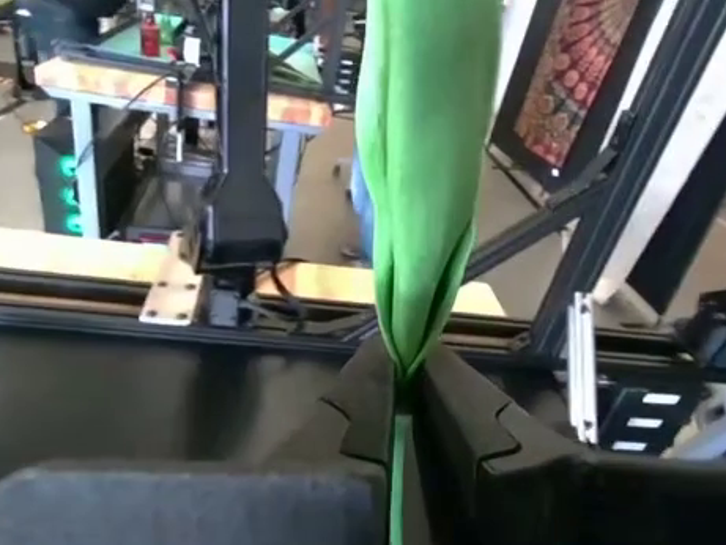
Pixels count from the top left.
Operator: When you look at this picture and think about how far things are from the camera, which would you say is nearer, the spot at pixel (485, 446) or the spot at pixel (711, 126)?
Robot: Should be the spot at pixel (485, 446).
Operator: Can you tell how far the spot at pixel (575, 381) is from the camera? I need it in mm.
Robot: It's roughly 536 millimeters from the lens.
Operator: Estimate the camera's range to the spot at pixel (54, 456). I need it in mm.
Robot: I'd say 386 millimeters.
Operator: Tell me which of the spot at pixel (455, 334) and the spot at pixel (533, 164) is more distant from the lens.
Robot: The spot at pixel (533, 164), I'd say.
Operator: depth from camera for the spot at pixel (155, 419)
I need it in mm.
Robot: Approximately 433 millimeters.
